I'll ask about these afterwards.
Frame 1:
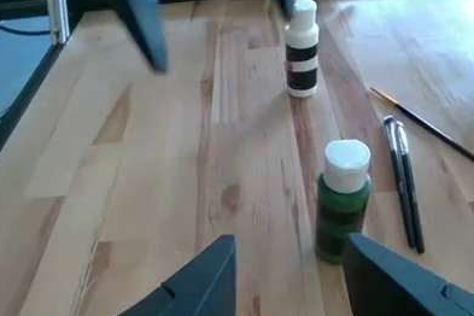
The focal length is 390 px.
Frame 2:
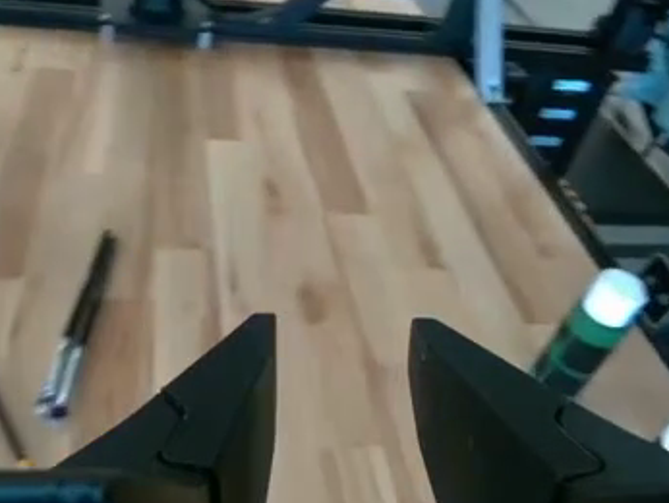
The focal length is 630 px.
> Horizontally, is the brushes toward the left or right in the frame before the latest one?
right
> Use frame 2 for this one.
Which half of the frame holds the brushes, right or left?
left
